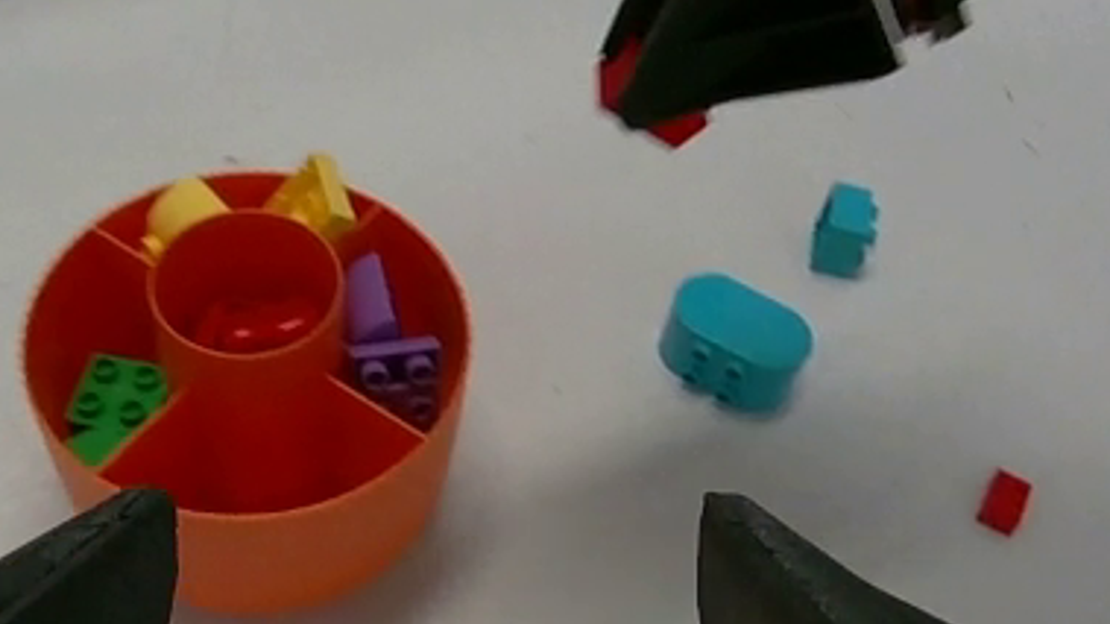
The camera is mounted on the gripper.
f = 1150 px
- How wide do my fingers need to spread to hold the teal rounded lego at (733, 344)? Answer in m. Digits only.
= 0.058
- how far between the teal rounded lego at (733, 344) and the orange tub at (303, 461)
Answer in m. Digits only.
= 0.193
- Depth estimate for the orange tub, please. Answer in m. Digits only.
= 0.409
